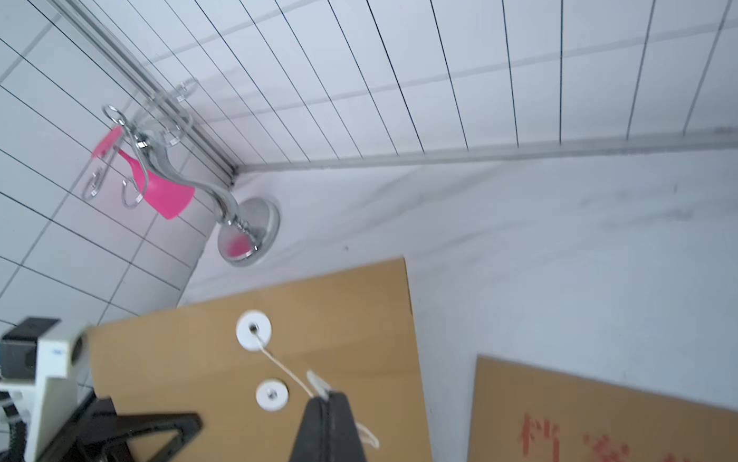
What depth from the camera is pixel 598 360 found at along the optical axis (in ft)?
1.395

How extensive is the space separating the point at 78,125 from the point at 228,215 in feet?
1.036

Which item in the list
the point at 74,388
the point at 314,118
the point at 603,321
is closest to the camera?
the point at 74,388

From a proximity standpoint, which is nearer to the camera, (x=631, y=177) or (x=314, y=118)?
(x=631, y=177)

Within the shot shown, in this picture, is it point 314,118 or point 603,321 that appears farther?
point 314,118

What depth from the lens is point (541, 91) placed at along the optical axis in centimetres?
49.1

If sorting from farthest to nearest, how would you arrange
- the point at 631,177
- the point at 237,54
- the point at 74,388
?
the point at 237,54 → the point at 631,177 → the point at 74,388

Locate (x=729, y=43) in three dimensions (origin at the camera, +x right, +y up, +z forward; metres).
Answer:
(0.358, 0.177, 0.393)

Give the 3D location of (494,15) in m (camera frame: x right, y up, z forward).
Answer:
(0.144, 0.236, 0.423)

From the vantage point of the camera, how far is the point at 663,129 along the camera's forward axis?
49.1cm

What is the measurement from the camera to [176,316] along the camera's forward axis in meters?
0.260

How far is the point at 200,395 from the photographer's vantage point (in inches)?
10.64

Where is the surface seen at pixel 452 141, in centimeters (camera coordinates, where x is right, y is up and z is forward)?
(13.6, 14.3, 61.1)

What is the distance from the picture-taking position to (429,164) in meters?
0.647

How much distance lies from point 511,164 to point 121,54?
75.6 cm

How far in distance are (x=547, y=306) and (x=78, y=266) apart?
30.88 inches

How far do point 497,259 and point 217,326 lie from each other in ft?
1.278

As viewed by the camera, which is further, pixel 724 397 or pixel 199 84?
pixel 199 84

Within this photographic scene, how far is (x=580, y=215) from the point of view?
0.508 m

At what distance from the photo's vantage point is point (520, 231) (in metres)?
0.528

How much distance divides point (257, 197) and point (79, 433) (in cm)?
58.2

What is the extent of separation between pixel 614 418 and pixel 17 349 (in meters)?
0.523

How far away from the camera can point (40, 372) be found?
22.4 cm
